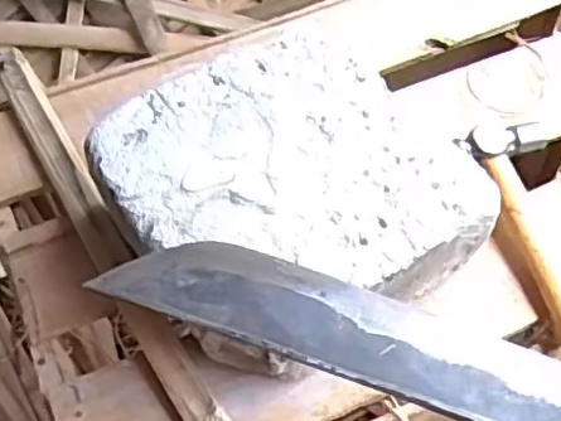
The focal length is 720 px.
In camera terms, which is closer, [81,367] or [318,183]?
[318,183]

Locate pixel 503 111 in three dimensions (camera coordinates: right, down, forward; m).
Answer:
(0.177, -0.079, 0.565)

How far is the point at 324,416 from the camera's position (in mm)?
443

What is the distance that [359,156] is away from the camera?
437mm

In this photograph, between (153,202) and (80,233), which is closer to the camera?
(153,202)

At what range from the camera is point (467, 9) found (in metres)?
0.633

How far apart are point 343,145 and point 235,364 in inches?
6.11

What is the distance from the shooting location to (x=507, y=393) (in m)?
0.230

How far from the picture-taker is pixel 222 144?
440 millimetres

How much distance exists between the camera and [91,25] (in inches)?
37.62

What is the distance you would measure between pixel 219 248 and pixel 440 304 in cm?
24.9

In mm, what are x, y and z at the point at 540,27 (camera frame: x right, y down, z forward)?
(281, -198, 769)

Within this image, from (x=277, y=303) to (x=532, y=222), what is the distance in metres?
0.301

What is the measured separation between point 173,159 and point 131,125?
0.039m

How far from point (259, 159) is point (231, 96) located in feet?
0.181

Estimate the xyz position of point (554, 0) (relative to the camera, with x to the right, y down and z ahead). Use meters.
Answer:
(0.244, -0.187, 0.634)

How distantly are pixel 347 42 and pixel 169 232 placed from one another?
18.3 centimetres

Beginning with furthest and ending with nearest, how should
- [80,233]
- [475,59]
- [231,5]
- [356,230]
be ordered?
[231,5] > [475,59] > [80,233] > [356,230]

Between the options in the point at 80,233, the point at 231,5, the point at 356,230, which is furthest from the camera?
the point at 231,5

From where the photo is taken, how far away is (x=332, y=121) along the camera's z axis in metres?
0.450

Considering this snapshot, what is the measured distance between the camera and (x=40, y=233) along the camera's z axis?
1.747 feet

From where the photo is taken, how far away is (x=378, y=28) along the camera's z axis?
24.57 inches
